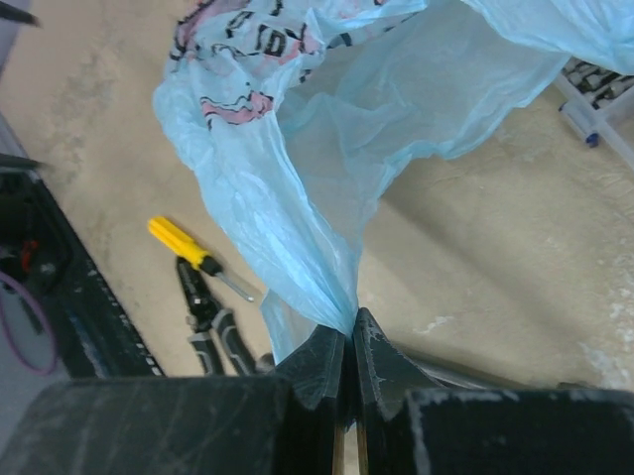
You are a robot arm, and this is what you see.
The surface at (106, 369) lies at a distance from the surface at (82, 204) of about 0.19 m.
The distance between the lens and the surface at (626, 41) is 0.18 m.
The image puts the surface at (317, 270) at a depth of 0.13 m.
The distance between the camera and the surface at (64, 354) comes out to 0.51 m.
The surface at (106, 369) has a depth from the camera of 0.47 m.
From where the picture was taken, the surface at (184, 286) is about 0.41 m away.
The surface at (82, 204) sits 0.52 m from the camera.
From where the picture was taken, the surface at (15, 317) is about 0.58 m away.
